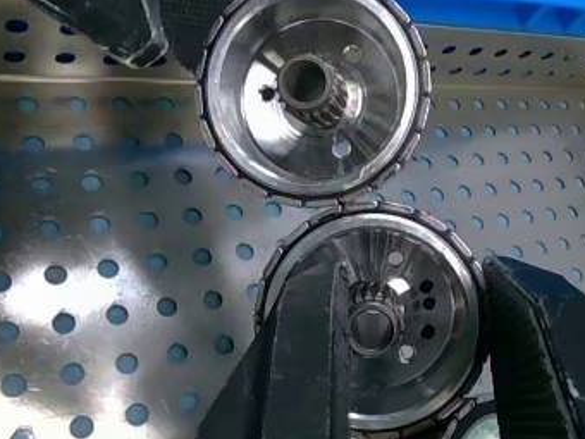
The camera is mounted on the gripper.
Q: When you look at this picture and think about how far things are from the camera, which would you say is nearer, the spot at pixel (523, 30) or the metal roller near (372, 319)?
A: The metal roller near (372, 319).
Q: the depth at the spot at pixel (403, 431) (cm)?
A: 9.8 cm.
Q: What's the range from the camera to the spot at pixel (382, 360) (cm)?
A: 10.2 cm.
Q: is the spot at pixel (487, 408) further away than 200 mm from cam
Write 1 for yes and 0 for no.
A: 0
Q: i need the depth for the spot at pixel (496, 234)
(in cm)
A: 27.3 cm.
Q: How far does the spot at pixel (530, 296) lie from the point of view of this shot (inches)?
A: 3.1 in.
